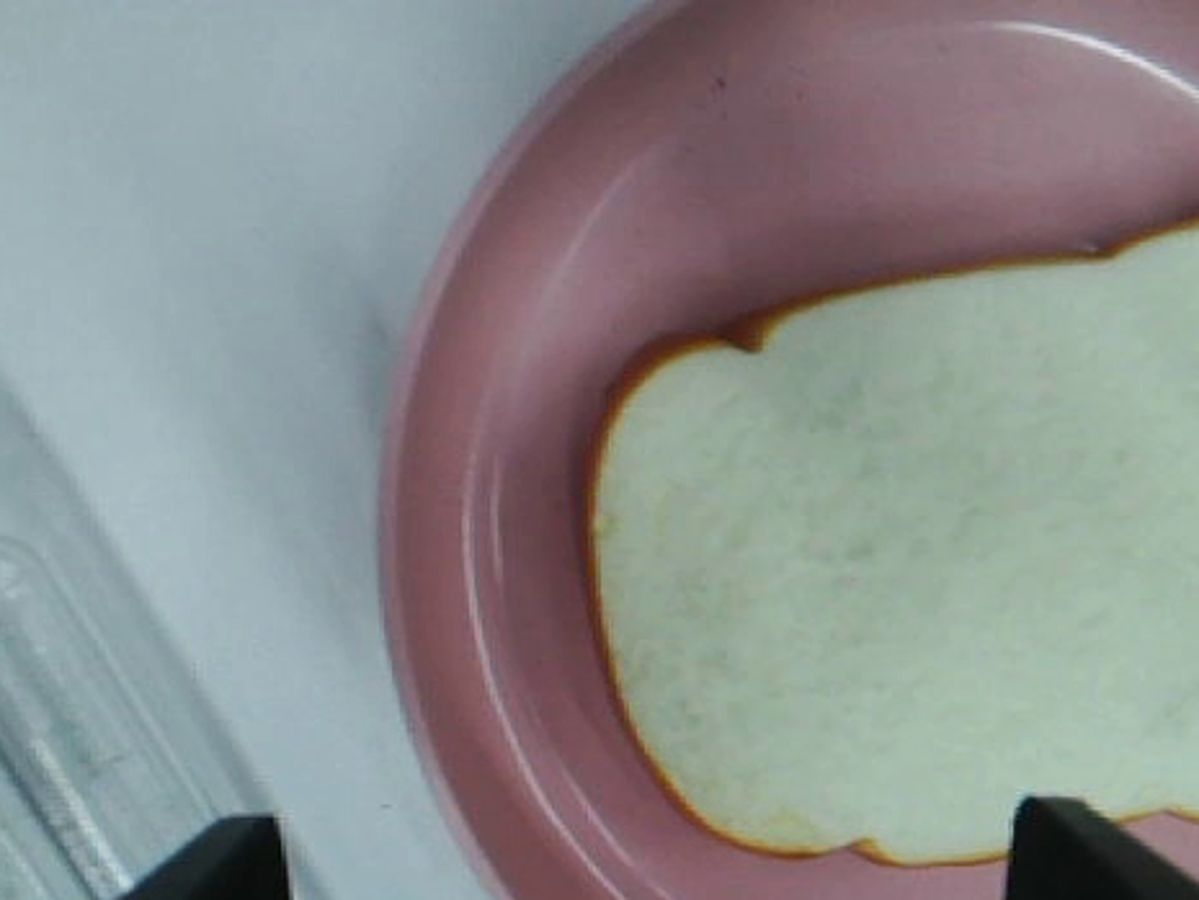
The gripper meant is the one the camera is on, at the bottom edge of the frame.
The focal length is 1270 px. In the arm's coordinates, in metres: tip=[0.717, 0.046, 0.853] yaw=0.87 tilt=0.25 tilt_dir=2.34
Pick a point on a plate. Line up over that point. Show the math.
Plate: at (743, 156)
Going straight down, the gripper lands at: (613, 682)
Offset right in the image ≈ 0.022 m
Offset up in the image ≈ 0.090 m
Image right, in the arm's axes = (cos(yaw), sin(yaw)) = (cos(0.87), sin(0.87)) = (0.645, 0.764)
Image up, in the arm's axes = (-sin(yaw), cos(yaw)) = (-0.764, 0.645)
Move = offset right · image right + offset up · image up = 0.022 · (0.645, 0.764) + 0.090 · (-0.764, 0.645) = (-0.055, 0.075) m
New position = tip + move = (0.717, 0.046) + (-0.055, 0.075) = (0.662, 0.121) m
Distance to move = √((-0.055)² + 0.075²) = 0.093 m
Lined up to begin with (within 0.02 m)? 0.093 ≥ 0.02, so no
